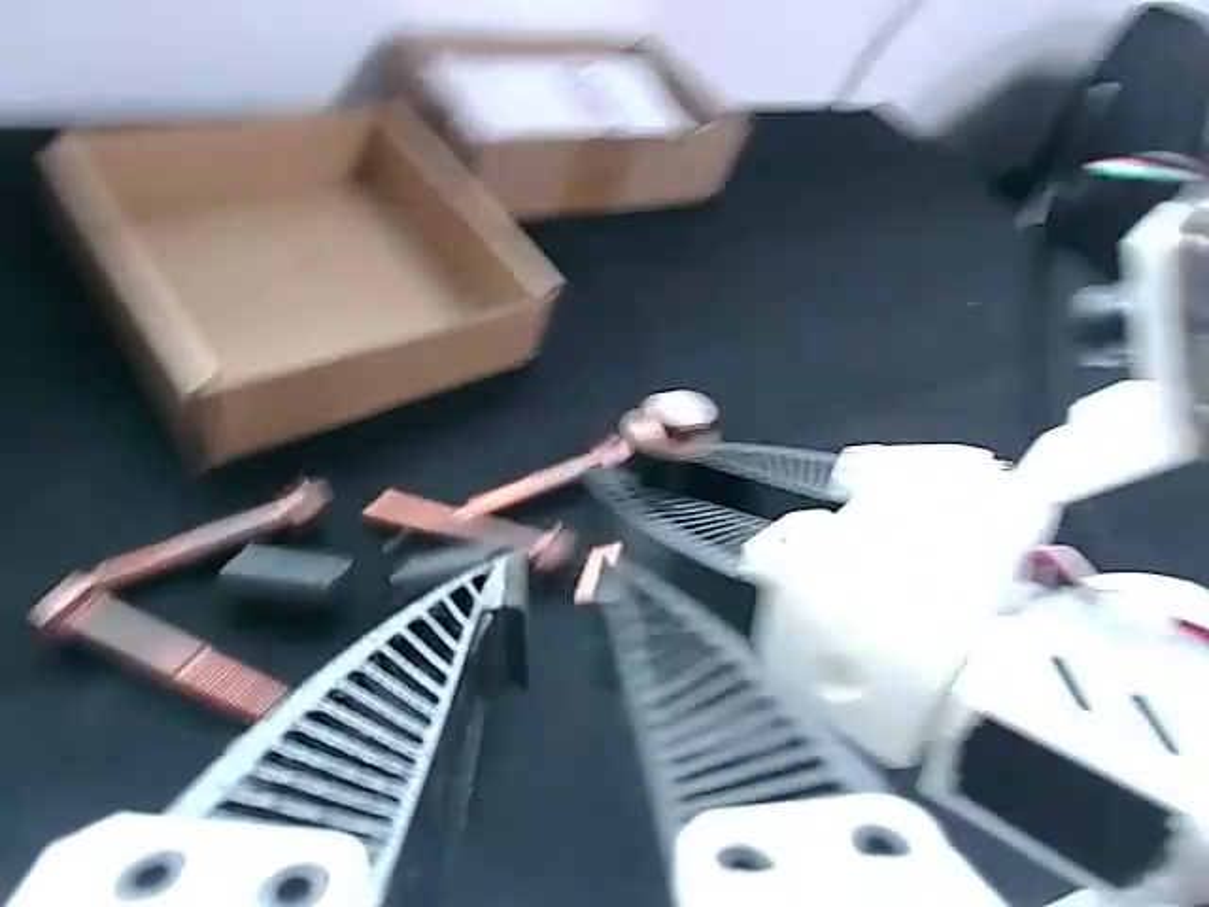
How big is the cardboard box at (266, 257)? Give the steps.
True span ~ 16.7 cm
Edge pixels: (108, 310), (482, 187)
Span in pixels = sqrt((482 - 108)**2 + (310 - 187)**2) = 394 px
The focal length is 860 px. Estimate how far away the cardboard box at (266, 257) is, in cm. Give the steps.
Depth = focal length * true span / span in pixels = 860 * 16.7 / 394 = 36.5 cm
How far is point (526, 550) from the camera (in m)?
0.31
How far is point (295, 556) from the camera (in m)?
0.28
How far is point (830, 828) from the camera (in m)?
0.07
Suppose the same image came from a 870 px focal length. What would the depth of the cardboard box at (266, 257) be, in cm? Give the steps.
Depth = focal length * true span / span in pixels = 870 * 16.7 / 394 = 36.9 cm
